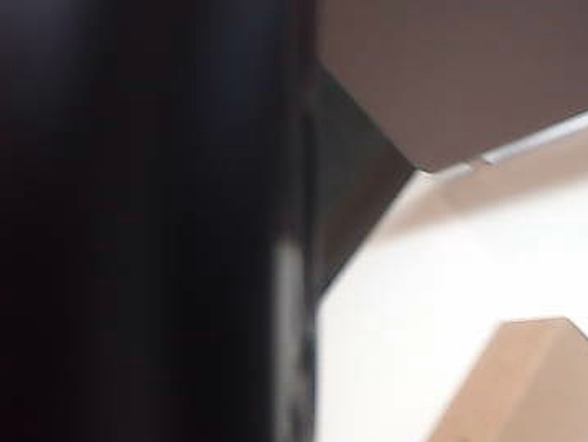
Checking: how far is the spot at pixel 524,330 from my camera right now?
Depth: 49.7 centimeters.
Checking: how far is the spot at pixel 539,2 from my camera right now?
Depth: 74.5 centimeters.
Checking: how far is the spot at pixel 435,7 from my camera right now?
Depth: 82.1 centimeters.
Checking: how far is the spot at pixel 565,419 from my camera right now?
Depth: 46.3 centimeters.
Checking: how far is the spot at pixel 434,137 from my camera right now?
Depth: 99.5 centimeters.
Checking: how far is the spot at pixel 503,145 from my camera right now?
Depth: 93.1 centimeters.
